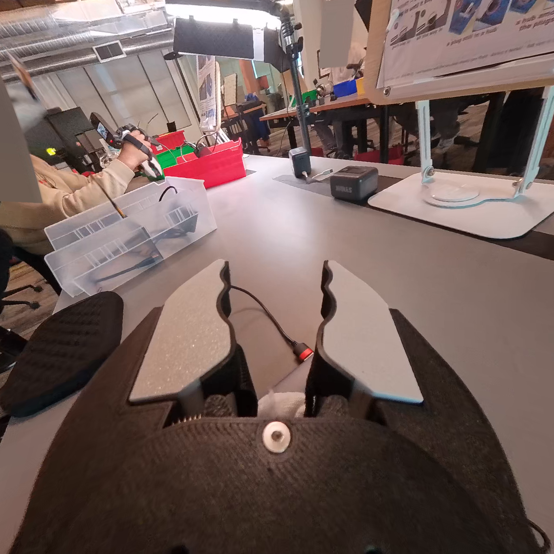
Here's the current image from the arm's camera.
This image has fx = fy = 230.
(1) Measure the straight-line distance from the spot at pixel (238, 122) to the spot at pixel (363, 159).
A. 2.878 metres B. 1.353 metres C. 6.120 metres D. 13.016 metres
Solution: A.
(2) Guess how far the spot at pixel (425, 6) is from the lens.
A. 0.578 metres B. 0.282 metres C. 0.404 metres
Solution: B.
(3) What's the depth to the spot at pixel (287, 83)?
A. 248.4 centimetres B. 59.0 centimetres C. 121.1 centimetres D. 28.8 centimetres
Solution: A.
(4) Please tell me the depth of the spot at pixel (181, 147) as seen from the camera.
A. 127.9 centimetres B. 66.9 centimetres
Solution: A.
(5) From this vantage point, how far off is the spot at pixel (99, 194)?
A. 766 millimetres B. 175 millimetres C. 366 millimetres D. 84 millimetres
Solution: A.
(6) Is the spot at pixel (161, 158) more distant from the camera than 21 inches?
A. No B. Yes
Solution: B.
